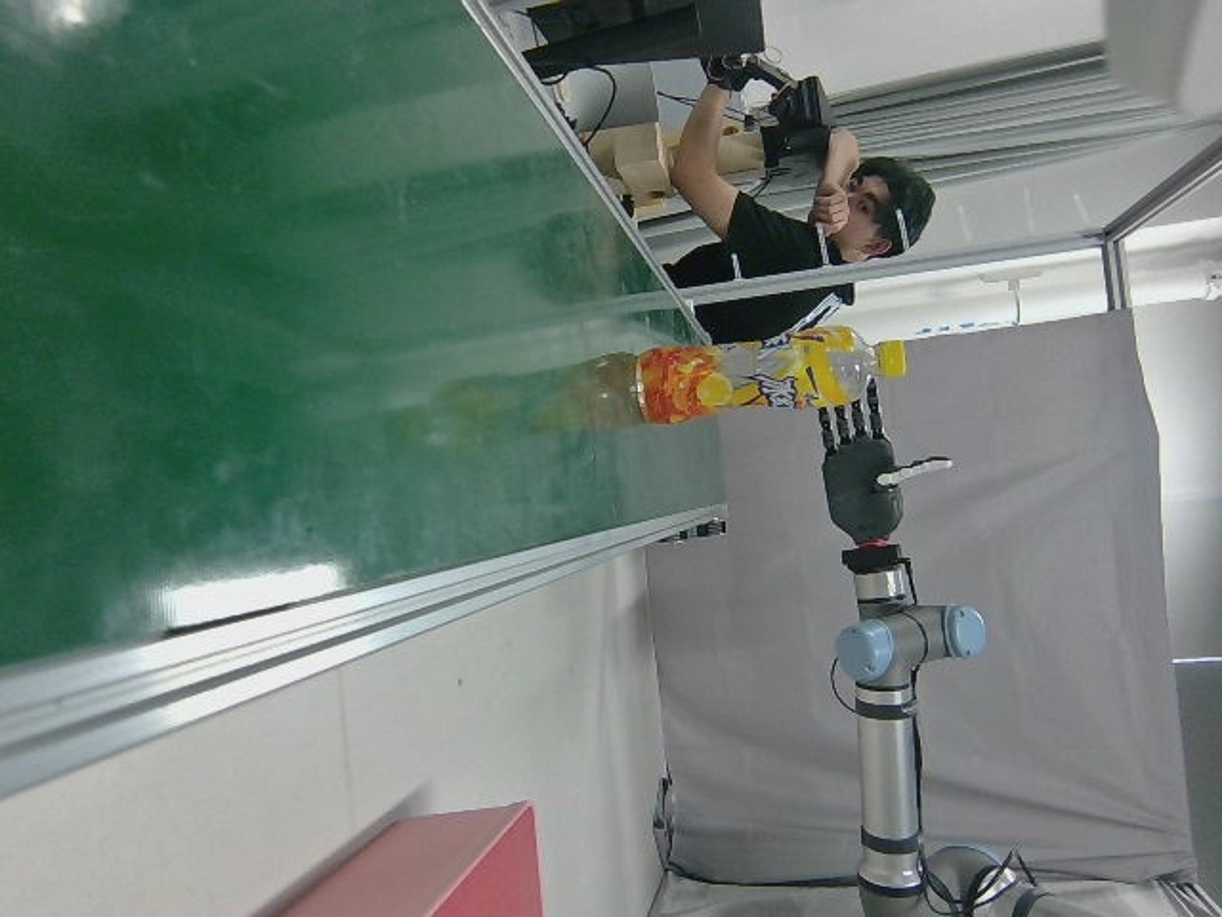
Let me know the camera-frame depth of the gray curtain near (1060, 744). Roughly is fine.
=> 1557 millimeters
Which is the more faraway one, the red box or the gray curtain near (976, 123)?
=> the gray curtain
